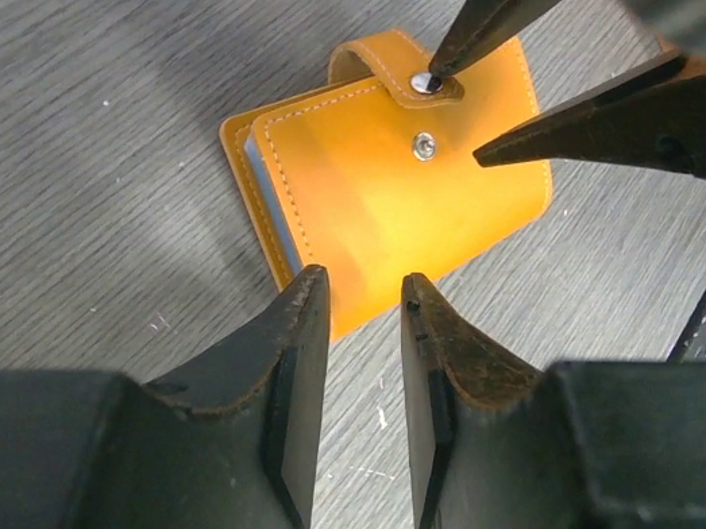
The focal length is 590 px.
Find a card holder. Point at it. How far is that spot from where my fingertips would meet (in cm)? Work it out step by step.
Where the fingertips would meet: pixel (361, 280), depth ≈ 14.9 cm
Card holder: pixel (365, 209), depth ≈ 16.9 cm
Forward = object depth - fingertip depth = 16.9 - 14.9 = 2.0 cm
Right of the fingertips ≈ 0.1 cm
Down from the fingertips ≈ -1.8 cm
Total distance = √(forward² + right² + down²) = √(2.0² + 0.1² + (-1.8)²) = 2.7 cm
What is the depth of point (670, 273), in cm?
30.1
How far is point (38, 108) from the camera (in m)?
0.15
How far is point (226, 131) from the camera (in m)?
0.17
